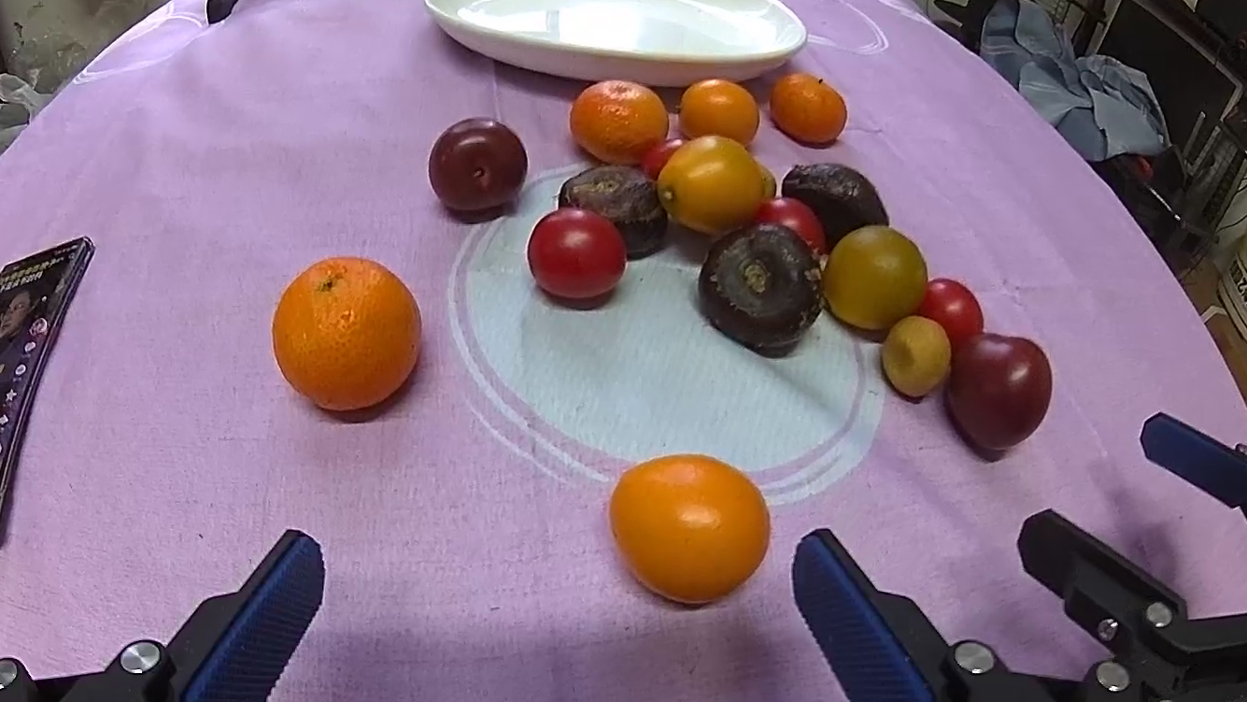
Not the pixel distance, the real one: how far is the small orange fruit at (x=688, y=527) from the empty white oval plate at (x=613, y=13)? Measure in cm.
38.0 cm
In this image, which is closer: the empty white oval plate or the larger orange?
The larger orange
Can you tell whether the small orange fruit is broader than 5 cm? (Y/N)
N
